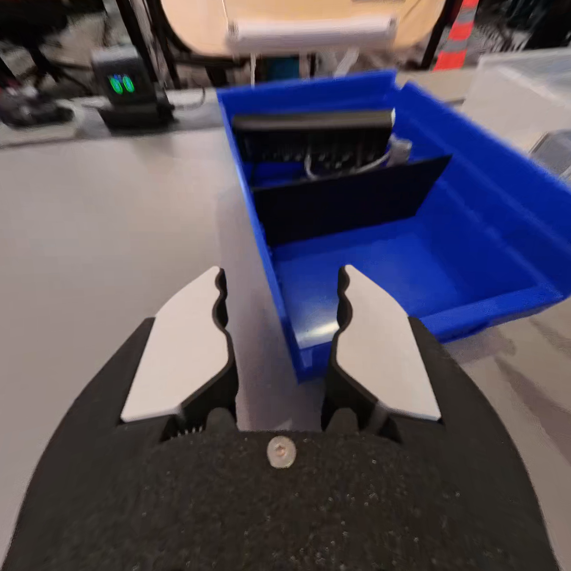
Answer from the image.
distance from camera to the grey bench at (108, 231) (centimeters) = 28.5
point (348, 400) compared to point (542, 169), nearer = point (348, 400)
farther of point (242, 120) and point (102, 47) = point (102, 47)
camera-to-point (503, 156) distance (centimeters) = 19.3
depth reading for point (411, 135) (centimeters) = 26.9
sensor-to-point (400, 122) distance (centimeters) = 28.2
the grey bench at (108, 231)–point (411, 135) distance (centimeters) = 36.8
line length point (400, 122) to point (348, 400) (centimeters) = 33.0
